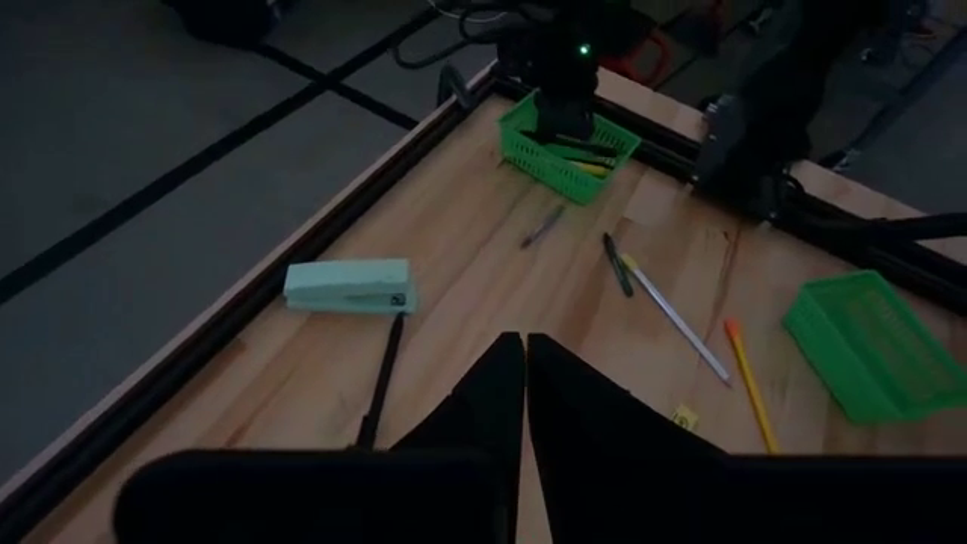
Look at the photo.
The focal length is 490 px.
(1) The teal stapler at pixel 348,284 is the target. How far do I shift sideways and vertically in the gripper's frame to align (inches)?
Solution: 5.3 in left / 4.0 in down
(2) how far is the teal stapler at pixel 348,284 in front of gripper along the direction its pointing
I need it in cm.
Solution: Around 31.1 cm
